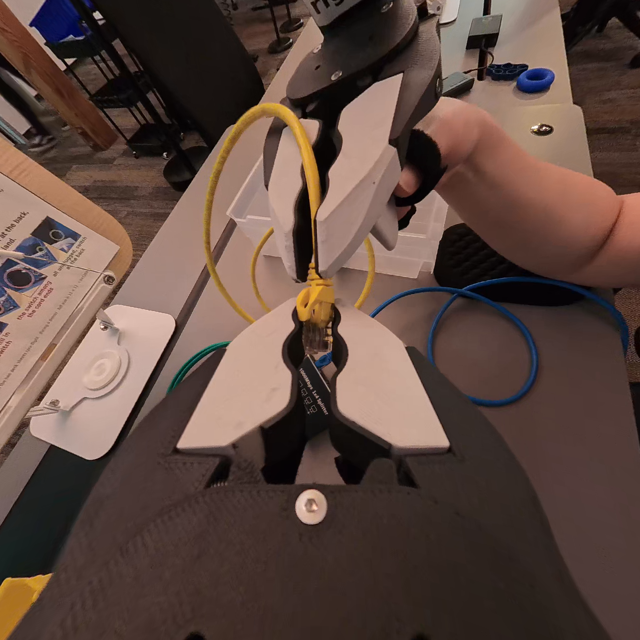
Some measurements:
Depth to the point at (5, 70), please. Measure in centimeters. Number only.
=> 285.2
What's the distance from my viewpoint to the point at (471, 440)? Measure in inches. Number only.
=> 2.6
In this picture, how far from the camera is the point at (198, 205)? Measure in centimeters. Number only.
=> 57.8
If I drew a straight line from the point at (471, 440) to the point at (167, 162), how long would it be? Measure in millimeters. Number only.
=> 2438
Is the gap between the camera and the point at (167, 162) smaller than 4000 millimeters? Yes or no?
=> Yes.
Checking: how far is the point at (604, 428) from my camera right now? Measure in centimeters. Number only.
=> 27.6
